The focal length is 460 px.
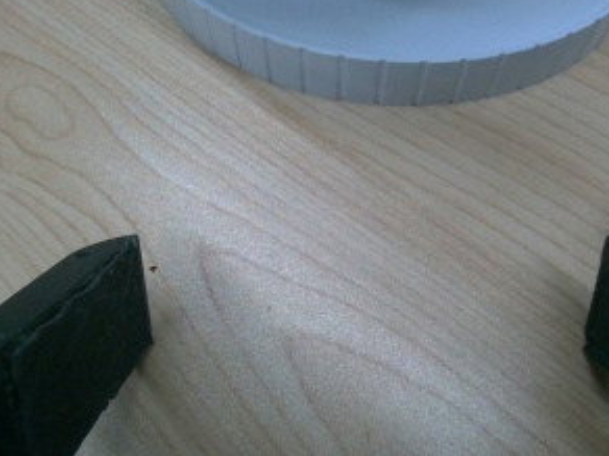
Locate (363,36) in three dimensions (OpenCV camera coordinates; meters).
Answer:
(0.015, -0.050, 0.115)

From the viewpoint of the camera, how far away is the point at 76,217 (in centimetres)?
11.1

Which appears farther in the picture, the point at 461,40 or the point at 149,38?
the point at 149,38

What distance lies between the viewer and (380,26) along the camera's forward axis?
11.7 centimetres

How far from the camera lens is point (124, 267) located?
7.5 cm

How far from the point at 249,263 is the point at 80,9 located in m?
0.105

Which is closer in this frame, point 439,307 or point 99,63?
point 439,307

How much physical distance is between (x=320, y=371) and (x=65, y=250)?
0.211 ft

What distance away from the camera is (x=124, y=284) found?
0.074 meters

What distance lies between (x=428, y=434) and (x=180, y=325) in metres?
0.055

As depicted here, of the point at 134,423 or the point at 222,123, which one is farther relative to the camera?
the point at 222,123

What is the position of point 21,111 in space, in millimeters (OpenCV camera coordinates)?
(-77, -32, 126)

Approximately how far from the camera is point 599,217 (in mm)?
104

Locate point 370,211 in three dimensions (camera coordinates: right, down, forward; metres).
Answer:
(0.016, -0.004, 0.107)

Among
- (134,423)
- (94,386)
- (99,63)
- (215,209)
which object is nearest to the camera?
(94,386)

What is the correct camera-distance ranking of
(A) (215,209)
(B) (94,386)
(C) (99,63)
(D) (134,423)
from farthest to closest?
(C) (99,63), (A) (215,209), (D) (134,423), (B) (94,386)

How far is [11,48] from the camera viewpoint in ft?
0.452

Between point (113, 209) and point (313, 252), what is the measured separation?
50 mm

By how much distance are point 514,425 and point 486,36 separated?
0.303ft

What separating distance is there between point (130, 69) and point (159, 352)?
0.083 metres

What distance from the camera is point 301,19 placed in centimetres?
11.9

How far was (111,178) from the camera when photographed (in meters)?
0.115

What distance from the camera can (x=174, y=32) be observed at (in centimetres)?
13.8
